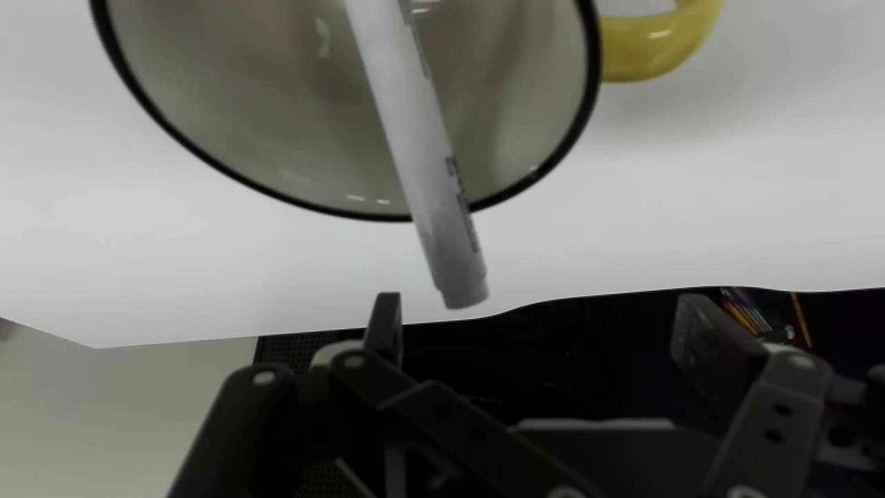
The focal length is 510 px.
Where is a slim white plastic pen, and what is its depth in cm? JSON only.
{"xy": [382, 21], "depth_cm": 11.7}
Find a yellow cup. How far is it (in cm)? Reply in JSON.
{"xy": [650, 42], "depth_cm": 11.0}
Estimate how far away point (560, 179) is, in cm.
27.2
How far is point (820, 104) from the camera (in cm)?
21.9
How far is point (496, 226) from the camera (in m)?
0.32
